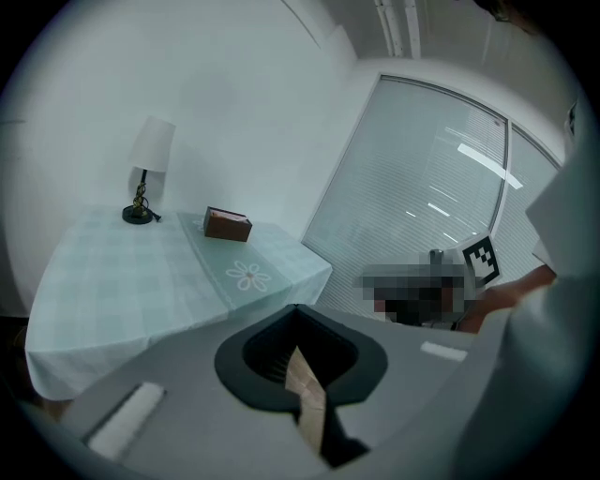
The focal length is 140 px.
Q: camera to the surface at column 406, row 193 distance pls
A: Approximately 28.5 in.
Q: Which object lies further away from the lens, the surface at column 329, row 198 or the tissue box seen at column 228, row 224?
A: The surface at column 329, row 198.
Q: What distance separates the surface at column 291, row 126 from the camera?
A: Approximately 32.1 in.
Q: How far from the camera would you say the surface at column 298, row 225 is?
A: Approximately 43.0 in.
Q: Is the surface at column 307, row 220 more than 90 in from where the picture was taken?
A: Nope.
